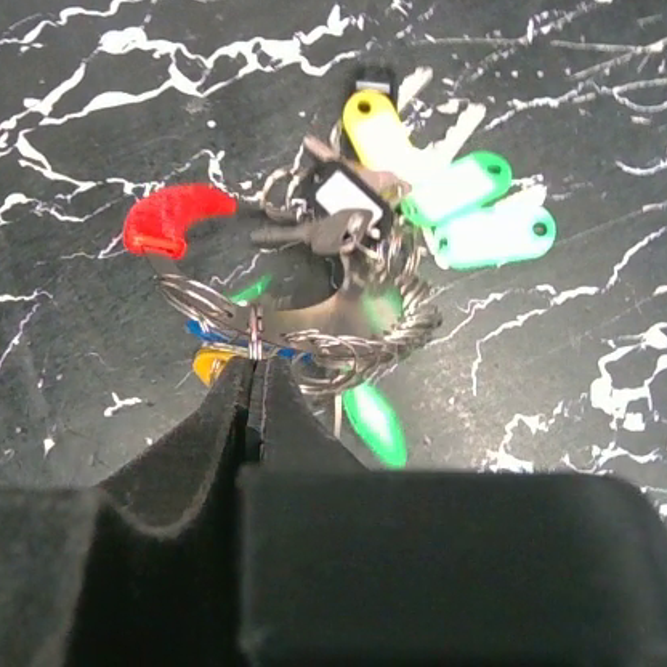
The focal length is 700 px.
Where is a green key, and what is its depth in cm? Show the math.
Location: (501, 234)
Edge pixels: (437, 259), (551, 216)
Span in the image = sqrt((551 - 437)^2 + (259 - 216)^2) = 122 px
Actual span: about 4.9 cm
Depth = focal length * actual span / span in the image = 700 * 4.9 / 122 = 28.1 cm
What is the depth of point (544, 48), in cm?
29.2
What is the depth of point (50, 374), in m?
0.291
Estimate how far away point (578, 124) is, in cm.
28.6
